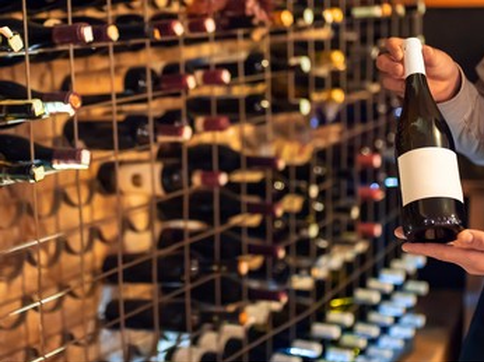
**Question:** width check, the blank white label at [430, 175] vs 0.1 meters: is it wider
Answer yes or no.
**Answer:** no

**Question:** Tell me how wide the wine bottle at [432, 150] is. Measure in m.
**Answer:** 0.08

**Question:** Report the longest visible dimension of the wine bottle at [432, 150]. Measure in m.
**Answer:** 0.29

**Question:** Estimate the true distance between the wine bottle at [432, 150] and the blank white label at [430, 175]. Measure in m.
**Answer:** 0.05

